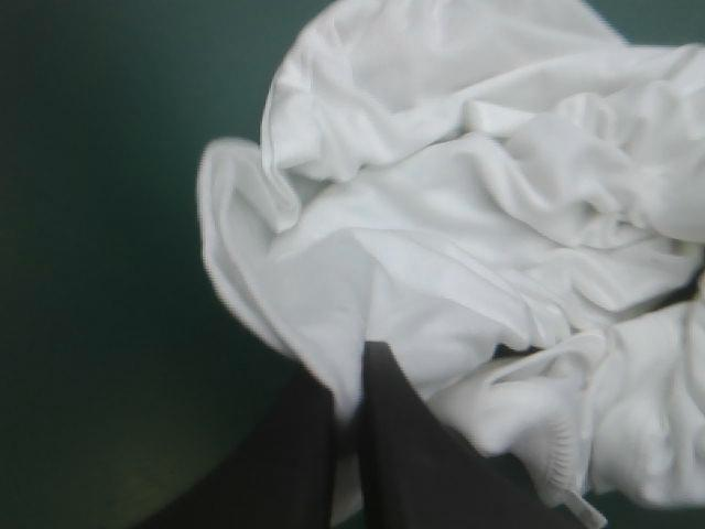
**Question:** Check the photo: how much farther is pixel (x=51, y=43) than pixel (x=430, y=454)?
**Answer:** 205 mm

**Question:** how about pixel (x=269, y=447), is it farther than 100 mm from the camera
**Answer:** no

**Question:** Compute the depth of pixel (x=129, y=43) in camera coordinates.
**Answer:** 281 mm

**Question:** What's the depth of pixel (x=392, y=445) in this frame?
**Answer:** 77 mm

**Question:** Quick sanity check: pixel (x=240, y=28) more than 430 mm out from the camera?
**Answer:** no

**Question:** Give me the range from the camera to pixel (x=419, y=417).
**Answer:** 86 mm

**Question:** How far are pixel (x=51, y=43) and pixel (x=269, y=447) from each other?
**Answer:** 278 mm

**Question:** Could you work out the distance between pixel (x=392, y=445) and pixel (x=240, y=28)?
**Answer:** 253 mm

